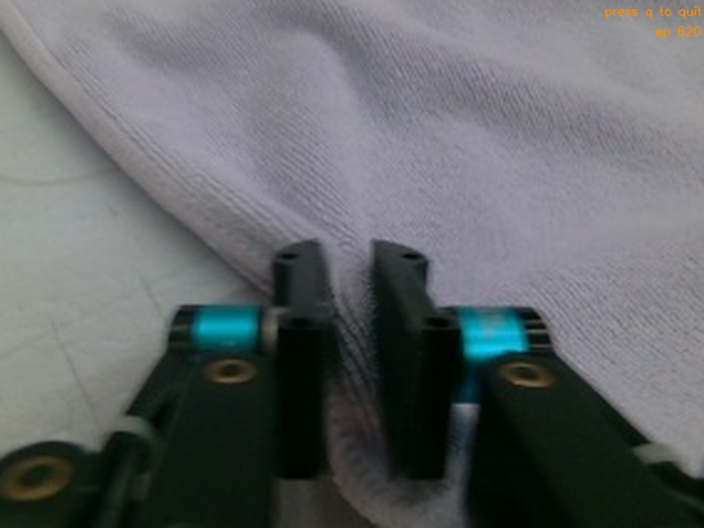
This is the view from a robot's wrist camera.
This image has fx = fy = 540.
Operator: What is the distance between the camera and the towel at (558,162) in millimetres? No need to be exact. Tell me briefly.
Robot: Looks like 140 mm.
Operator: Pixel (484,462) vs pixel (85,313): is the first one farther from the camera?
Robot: No
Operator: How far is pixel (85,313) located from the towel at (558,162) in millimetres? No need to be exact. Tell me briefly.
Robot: ~117 mm
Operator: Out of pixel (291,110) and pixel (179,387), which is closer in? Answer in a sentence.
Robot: It looks like pixel (179,387) is nearer.
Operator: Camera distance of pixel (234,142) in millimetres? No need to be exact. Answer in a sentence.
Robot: It's 115 mm away.
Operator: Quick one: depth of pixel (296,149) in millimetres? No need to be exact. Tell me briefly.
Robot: Approximately 112 mm.
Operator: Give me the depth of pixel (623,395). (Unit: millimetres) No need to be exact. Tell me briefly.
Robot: Depth: 102 mm.
